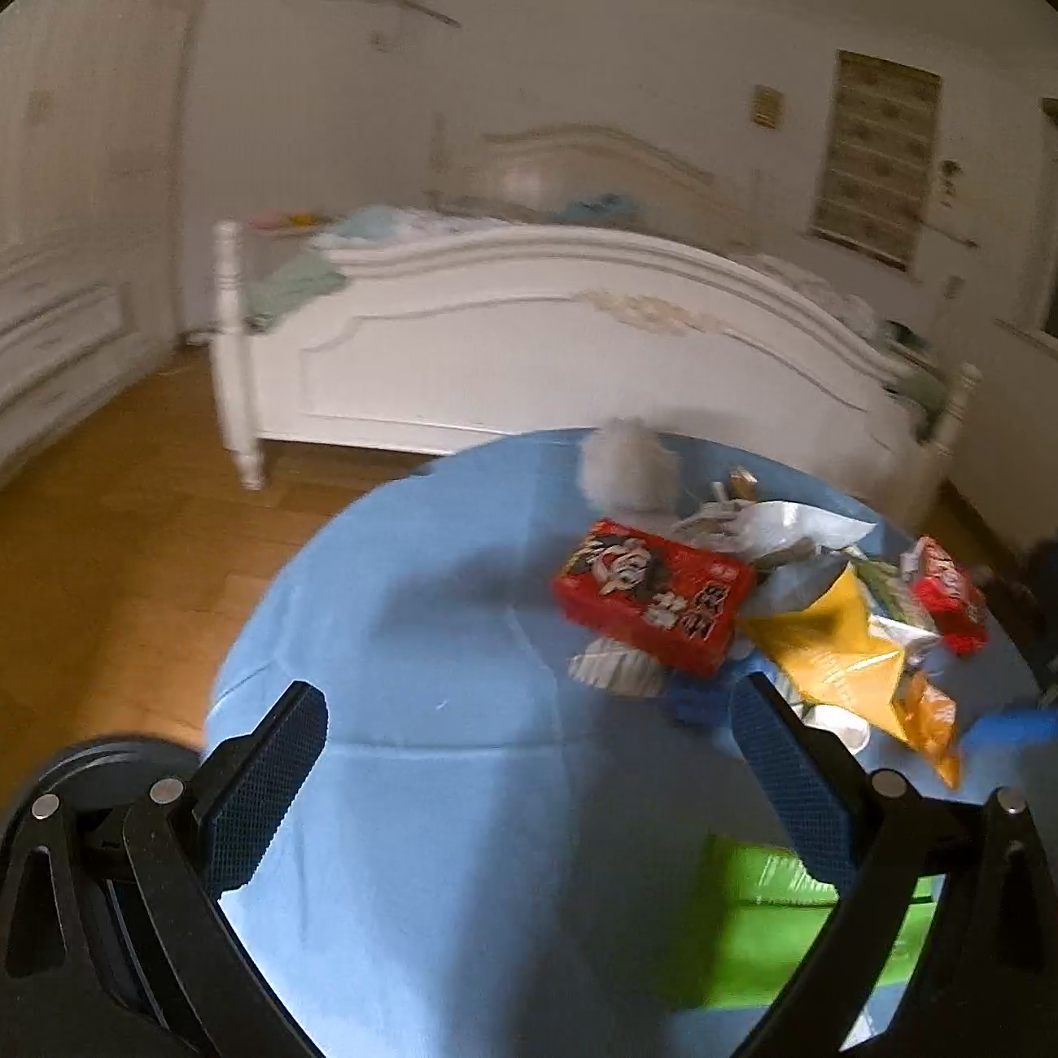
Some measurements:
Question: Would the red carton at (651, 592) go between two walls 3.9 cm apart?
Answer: No

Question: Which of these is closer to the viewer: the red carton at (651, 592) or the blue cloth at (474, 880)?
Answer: The blue cloth, it seems.

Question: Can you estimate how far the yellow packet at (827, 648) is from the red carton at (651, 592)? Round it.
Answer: They're about 8 cm apart.

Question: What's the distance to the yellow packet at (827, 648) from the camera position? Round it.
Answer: Somewhere near 19 cm.

